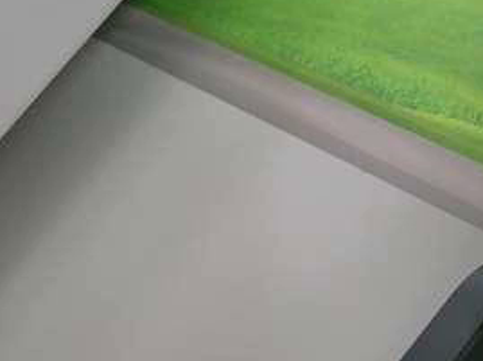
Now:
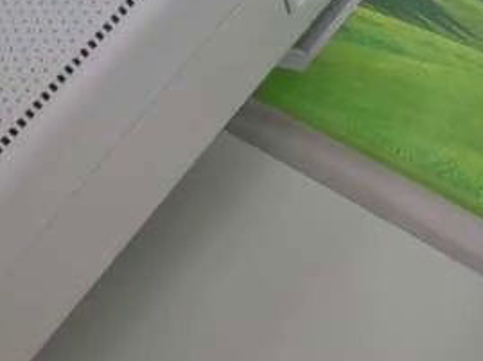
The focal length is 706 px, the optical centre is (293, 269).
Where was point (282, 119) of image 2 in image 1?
[187, 38]
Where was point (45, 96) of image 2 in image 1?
out of view
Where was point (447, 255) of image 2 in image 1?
[356, 166]
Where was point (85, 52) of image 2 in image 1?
out of view
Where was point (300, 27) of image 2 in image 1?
out of view
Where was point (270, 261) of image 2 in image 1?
[167, 184]
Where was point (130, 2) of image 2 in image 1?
out of view
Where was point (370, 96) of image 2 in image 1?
[282, 8]
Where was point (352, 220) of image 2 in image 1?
[256, 136]
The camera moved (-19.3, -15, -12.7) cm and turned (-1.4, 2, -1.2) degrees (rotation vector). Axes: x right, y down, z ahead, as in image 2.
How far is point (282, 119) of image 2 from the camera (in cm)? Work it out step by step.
Same point in image 1: (187, 38)
Lens distortion: small
Without the rotation = (187, 38) rotated by (1.4, -2, 1.2) degrees = (166, 15)
Disparity in x = 166 − 282 = -116 px
Pixels from centre = 166 − 293 = -127 px
Depth = (focal length × move right − pixels from centre × move ahead) / disparity = (706 × (-19.3) − (-127) × (-12.7)) / (-116) = (-13625.8 − 1612.9) / (-116) = -15238.7 / (-116) = 131.4 cm
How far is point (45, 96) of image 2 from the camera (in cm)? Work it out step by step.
Same point in image 1: out of view, so can't triangulate
Estimated depth ≈ 81.3 cm
